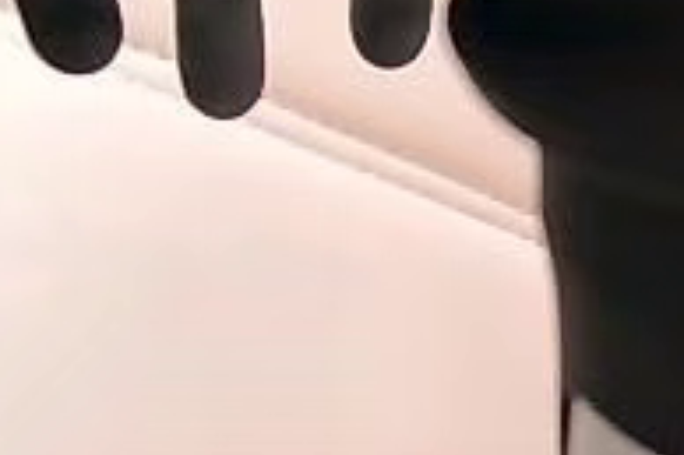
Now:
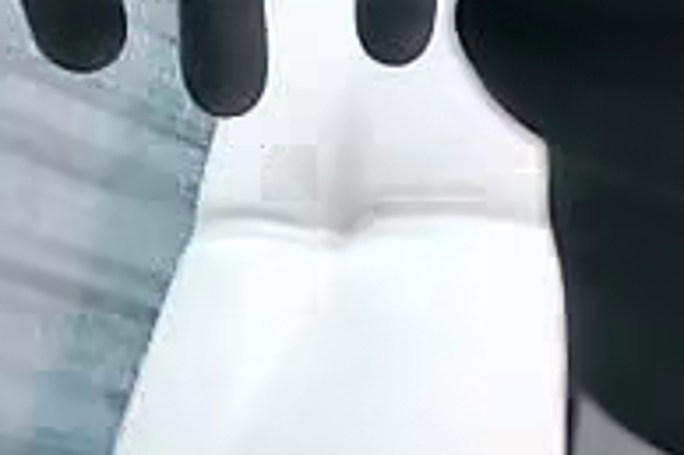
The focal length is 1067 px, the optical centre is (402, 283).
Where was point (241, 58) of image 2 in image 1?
on the gripper
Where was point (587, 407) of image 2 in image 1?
on the gripper
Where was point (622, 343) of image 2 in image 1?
on the gripper
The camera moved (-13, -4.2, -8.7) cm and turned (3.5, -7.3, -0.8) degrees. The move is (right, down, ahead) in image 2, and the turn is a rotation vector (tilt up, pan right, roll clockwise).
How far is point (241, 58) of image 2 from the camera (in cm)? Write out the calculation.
In image 1: it moves with the camera, so can't triangulate
Estimated depth: about 19.2 cm
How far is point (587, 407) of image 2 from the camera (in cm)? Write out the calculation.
In image 1: it moves with the camera, so can't triangulate
Estimated depth: about 7.1 cm
